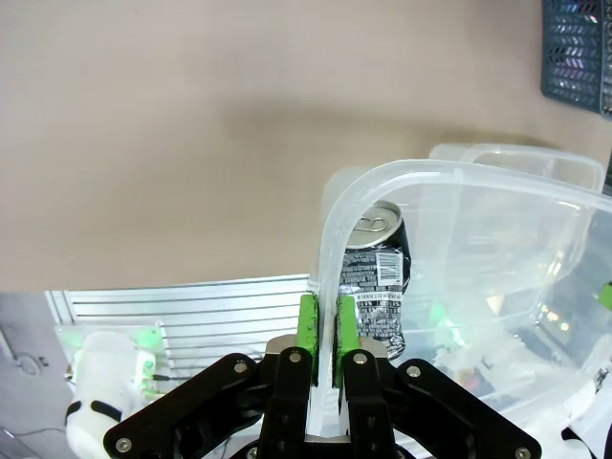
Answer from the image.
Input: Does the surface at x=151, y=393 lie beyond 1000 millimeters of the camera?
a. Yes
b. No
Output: b
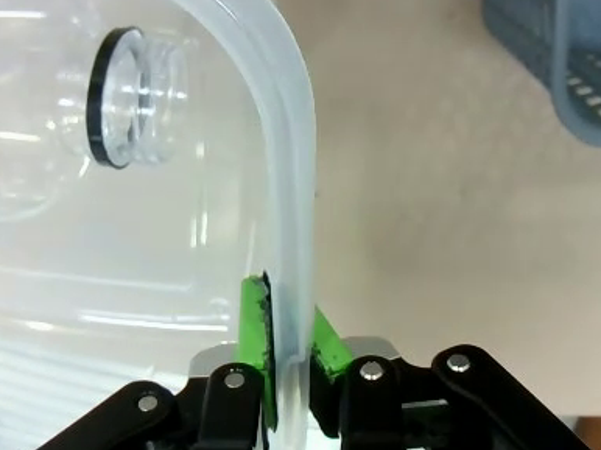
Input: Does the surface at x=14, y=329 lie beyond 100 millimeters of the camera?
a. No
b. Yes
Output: b
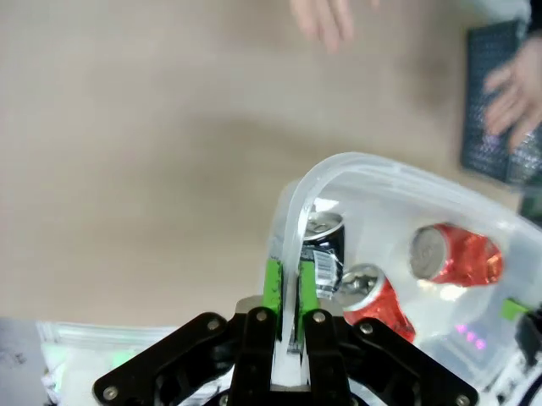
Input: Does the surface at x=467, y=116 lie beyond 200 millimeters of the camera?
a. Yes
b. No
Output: a
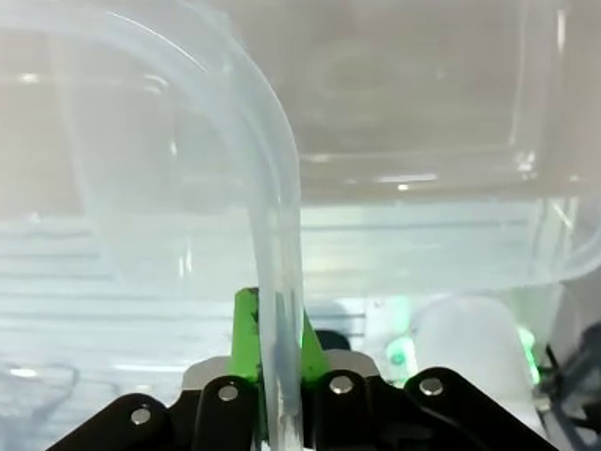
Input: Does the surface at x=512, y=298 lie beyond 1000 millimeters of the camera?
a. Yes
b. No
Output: b
